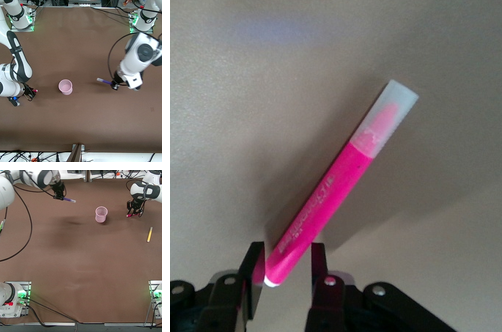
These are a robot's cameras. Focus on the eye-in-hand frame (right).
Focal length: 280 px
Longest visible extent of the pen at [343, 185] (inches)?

Looks like 5.2 in.

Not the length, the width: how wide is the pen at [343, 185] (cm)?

Looks like 1.6 cm.

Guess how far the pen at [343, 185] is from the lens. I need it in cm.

Close to 14.7 cm.

